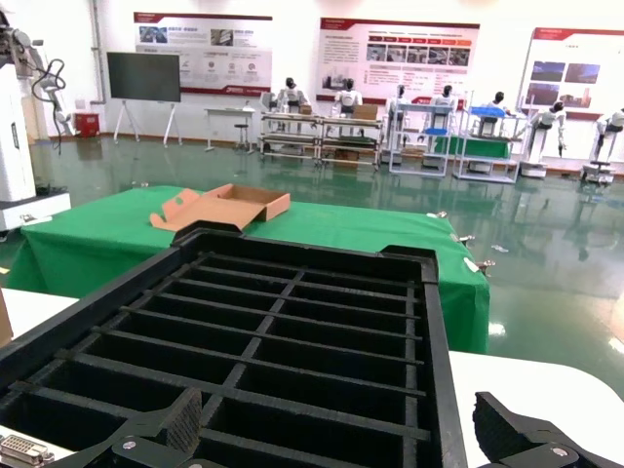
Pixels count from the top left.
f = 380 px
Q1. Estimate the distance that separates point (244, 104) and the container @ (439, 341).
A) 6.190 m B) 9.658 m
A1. A

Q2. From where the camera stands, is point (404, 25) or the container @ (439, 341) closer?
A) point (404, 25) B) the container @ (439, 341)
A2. B

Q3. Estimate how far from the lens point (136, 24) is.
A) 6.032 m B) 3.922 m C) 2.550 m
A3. A

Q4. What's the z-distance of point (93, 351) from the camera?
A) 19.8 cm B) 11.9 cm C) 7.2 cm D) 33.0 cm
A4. D

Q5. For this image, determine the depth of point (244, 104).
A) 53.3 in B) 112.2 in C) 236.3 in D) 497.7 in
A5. C

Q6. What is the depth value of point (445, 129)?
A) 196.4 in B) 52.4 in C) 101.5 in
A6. A

